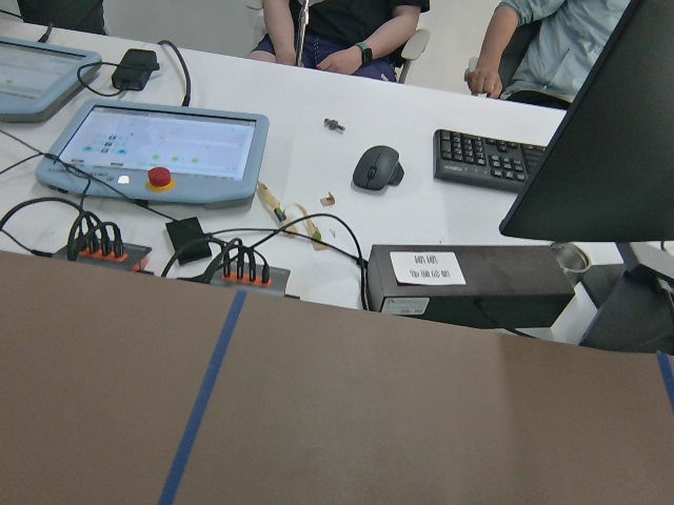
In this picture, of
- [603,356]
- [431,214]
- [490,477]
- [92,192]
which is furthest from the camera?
[431,214]

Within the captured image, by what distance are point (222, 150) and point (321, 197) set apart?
0.16 metres

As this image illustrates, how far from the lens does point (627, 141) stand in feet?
1.36

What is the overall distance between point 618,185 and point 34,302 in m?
0.54

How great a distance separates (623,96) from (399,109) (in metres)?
0.58

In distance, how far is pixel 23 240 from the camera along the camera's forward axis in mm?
605

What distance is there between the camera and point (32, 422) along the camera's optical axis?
13.96 inches

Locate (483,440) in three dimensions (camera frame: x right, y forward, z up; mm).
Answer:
(115, 385, -150)

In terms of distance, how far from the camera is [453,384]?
0.42m

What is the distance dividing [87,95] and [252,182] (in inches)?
15.55

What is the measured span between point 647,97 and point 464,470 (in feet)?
1.06

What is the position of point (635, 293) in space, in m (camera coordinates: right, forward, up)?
(0.371, 0.606, -0.053)

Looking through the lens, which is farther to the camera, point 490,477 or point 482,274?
point 482,274

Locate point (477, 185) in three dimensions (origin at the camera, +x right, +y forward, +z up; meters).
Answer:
(0.226, 0.790, 0.106)

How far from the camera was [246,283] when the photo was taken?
0.56 m

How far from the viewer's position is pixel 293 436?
370 mm

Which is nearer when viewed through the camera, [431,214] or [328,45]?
[431,214]

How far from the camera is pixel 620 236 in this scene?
20.46 inches

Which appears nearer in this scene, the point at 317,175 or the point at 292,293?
the point at 292,293

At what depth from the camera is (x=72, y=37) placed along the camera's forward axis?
0.98 meters

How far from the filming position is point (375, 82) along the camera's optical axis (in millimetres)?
1001

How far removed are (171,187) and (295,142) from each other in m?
0.24

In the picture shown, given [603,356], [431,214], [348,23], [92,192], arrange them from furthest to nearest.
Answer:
[348,23]
[431,214]
[92,192]
[603,356]
